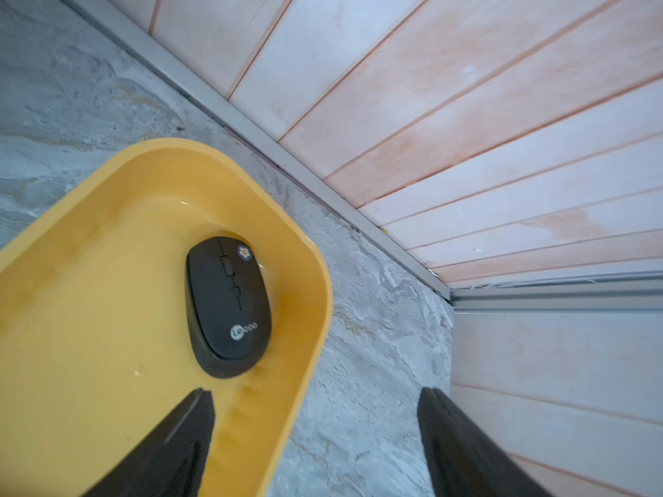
**Question:** Robot, how far forward along the gripper's pointing direction is the black mouse from your fingertips?
Options: 17.8 cm | 9.5 cm
**Answer:** 9.5 cm

**Question:** Test item: indicate whether the black mouse is located left or right of the gripper.
Options: right | left
**Answer:** left

